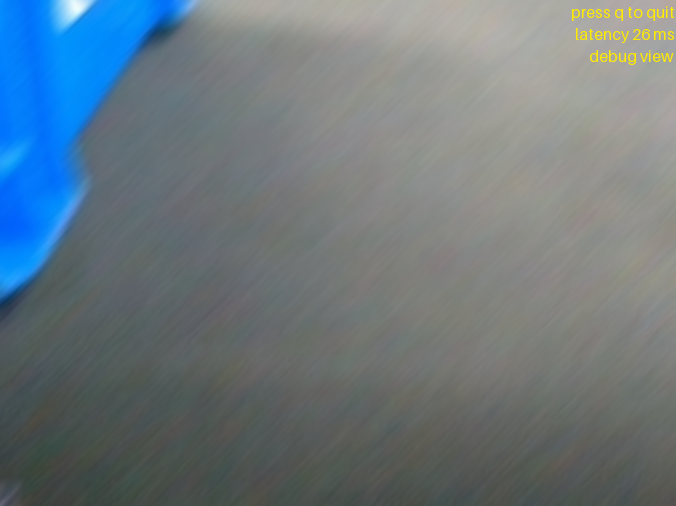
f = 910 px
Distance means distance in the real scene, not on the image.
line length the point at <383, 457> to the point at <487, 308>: 6.0 centimetres
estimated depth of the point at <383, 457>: 19.9 centimetres
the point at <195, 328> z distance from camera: 22.7 centimetres
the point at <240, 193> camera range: 30.0 centimetres
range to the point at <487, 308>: 24.1 centimetres
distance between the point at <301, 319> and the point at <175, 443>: 5.1 centimetres
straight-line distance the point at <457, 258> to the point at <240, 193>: 7.9 centimetres
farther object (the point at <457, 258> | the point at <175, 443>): The point at <457, 258>
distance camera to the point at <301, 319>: 23.3 centimetres
